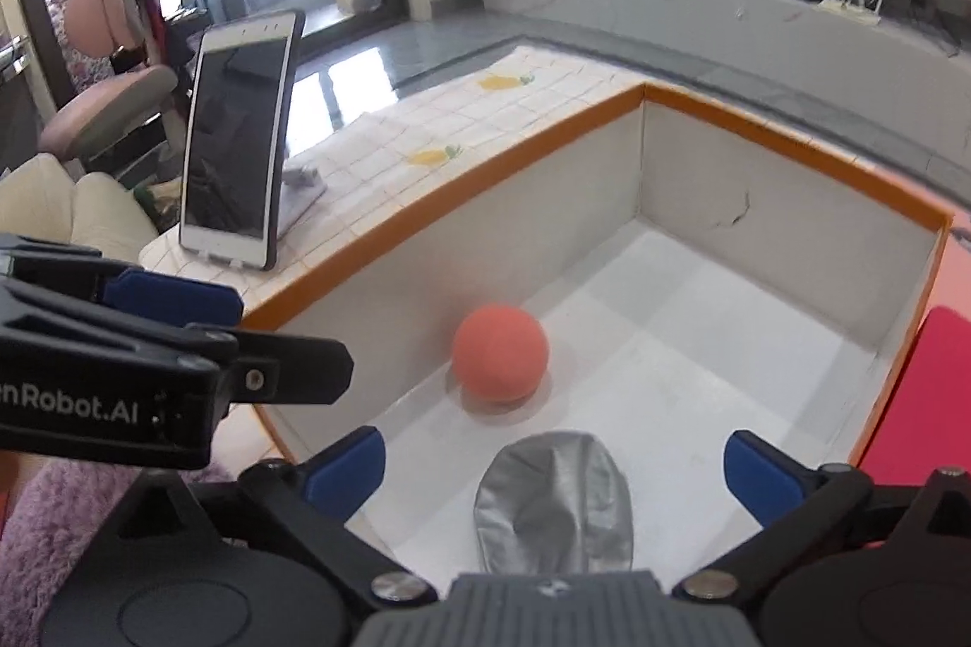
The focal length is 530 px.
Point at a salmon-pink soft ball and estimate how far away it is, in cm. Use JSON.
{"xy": [502, 353], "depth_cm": 26.6}
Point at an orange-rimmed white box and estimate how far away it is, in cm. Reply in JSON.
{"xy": [798, 150], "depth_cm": 26.4}
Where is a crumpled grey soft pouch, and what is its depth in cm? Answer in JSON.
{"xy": [555, 503], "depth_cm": 22.7}
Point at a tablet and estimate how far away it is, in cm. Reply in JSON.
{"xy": [237, 143], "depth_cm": 35.0}
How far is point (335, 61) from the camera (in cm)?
193.9
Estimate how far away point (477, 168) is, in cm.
25.1
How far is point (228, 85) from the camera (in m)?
0.345
